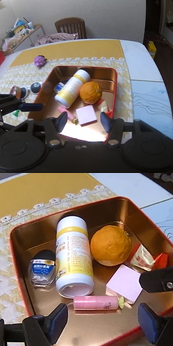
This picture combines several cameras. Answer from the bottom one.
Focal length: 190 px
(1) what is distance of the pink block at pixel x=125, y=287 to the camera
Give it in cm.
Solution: 23.3cm
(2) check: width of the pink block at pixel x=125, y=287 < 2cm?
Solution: no
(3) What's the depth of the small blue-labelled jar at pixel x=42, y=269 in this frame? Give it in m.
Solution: 0.235m
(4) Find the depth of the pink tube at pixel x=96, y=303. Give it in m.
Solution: 0.214m
